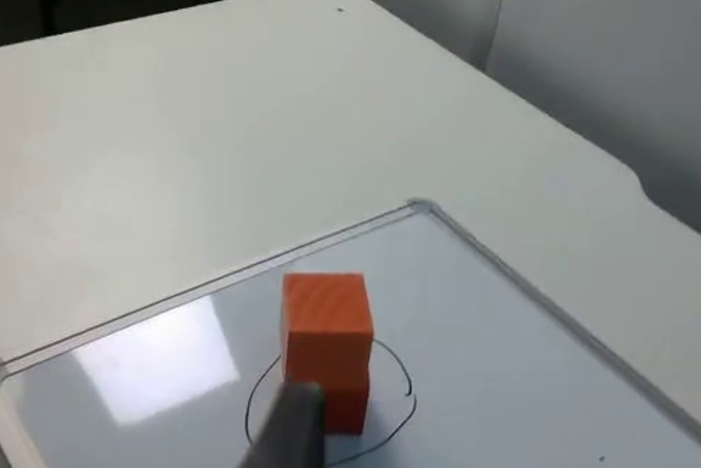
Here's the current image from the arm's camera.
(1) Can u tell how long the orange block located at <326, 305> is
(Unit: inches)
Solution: Best guess, 2.8 inches.
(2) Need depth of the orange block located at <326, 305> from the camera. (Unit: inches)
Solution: 19.9 inches, roughly.
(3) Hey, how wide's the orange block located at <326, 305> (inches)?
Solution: The orange block located at <326, 305>: about 2.0 inches.
